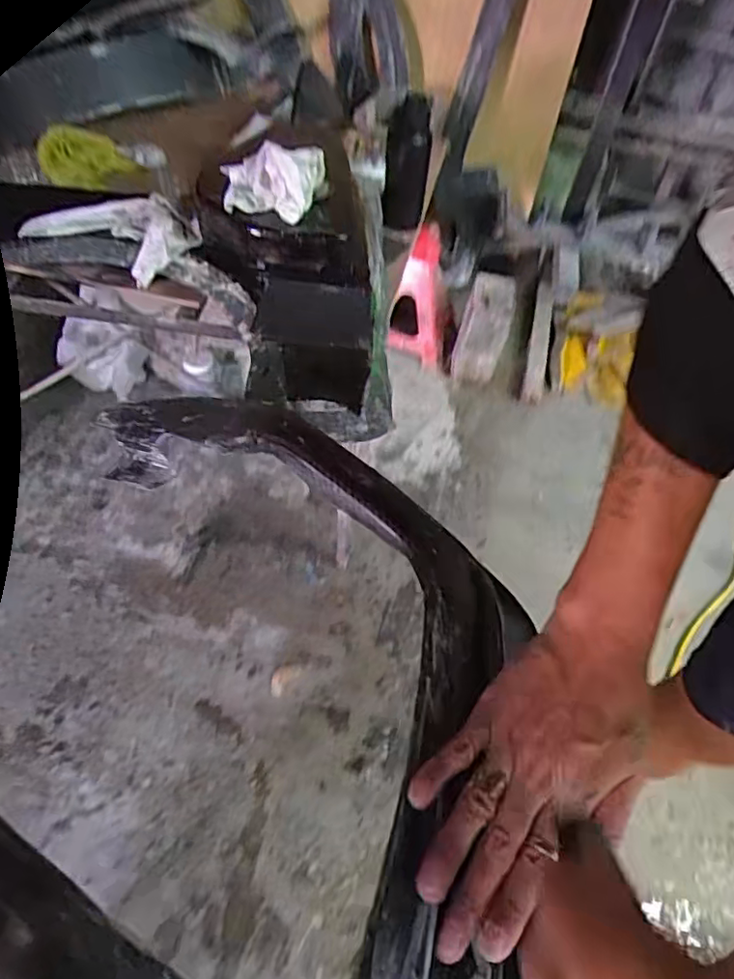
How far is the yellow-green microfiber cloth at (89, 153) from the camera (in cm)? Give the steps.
Edges: (36, 153), (142, 166)
Physical span ≈ 25.5 cm
Span in pixels = √((142 − 36)² + (166 − 153)²) = 107 px
Focal length ≈ 630 px
Depth = focal length × physical span / span in pixels = 630 × 25.5 / 107 = 150.1 cm
